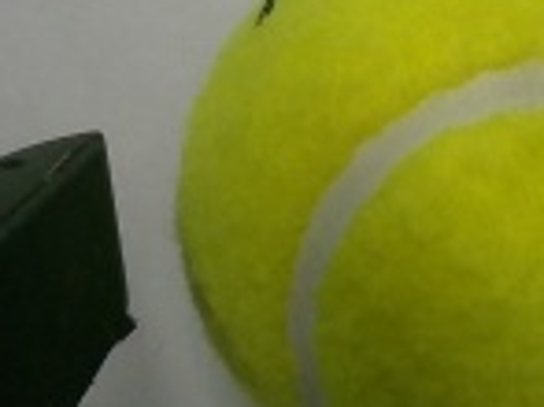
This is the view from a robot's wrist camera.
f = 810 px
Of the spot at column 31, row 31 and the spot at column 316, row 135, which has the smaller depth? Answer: the spot at column 316, row 135
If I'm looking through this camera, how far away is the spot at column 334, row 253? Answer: approximately 3 inches
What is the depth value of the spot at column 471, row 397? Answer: approximately 3 inches
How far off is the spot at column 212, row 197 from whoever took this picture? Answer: approximately 3 inches
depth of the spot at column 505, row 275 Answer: approximately 3 inches
